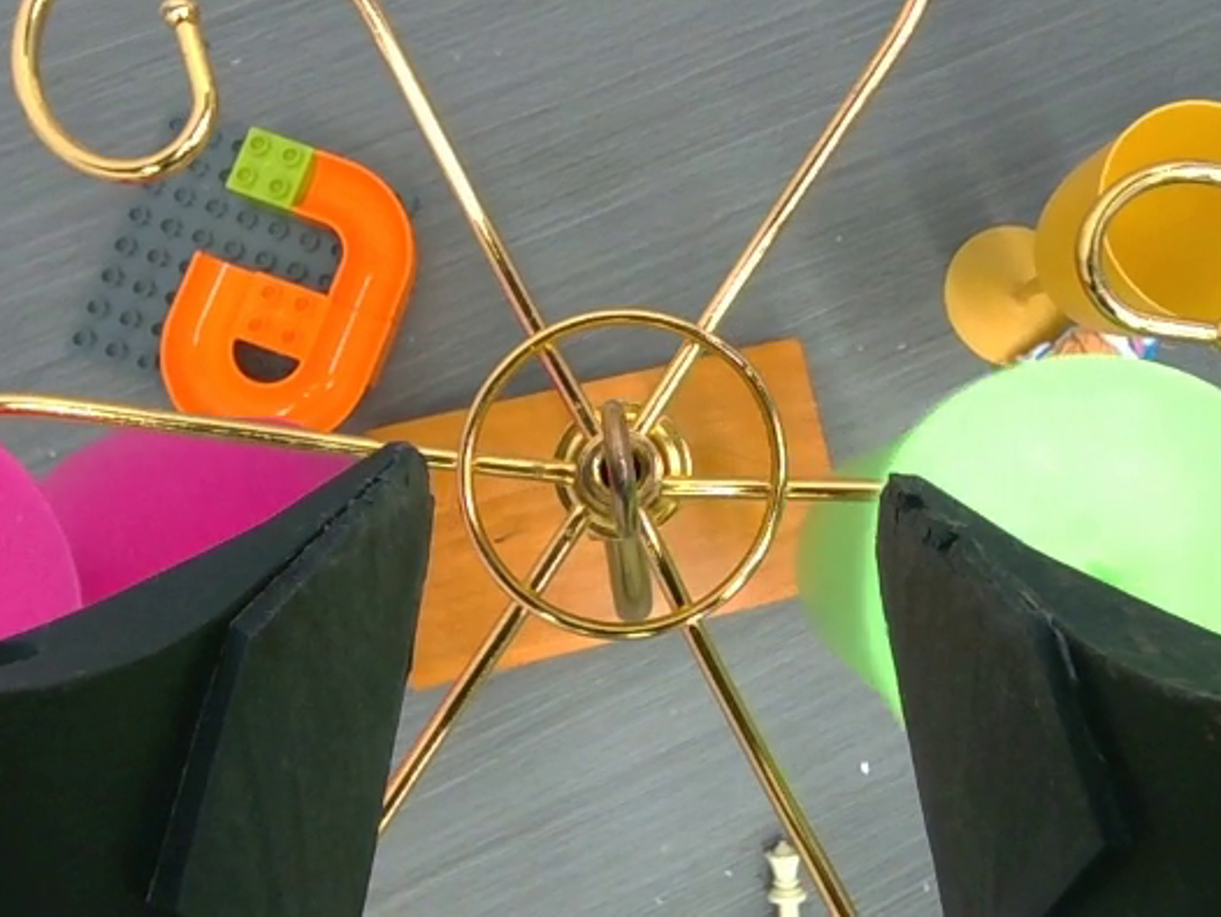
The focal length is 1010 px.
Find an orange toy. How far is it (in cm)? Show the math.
Pixel: (242, 307)
Edge pixels: (192, 257), (394, 335)
Apparent size = sqrt((394 - 192)^2 + (335 - 257)^2) = 217 px
True size ≈ 10.2 cm
Distance from the camera = focal length * true size / apparent size = 1010 * 10.2 / 217 = 47.5 cm
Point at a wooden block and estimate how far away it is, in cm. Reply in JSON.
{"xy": [713, 412], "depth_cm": 48.1}
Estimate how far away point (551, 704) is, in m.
0.475
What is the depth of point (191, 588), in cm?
9.1
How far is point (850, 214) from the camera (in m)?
0.522
